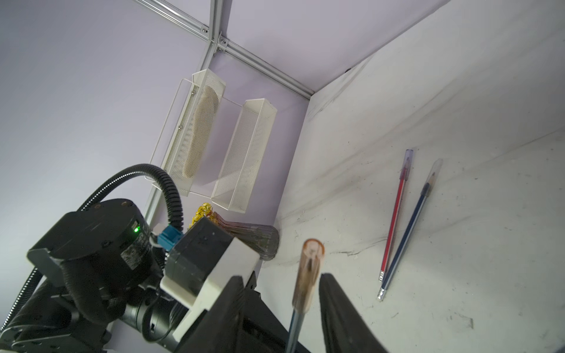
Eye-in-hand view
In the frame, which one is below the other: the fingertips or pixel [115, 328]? Pixel [115, 328] appears below the fingertips in the frame.
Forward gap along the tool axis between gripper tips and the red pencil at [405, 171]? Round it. 22 centimeters or so.
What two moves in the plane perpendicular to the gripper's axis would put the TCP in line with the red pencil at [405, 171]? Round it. You'd move 19 centimeters to the right and 5 centimeters down.
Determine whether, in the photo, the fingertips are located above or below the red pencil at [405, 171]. The fingertips appear below the red pencil at [405, 171] in the photo.
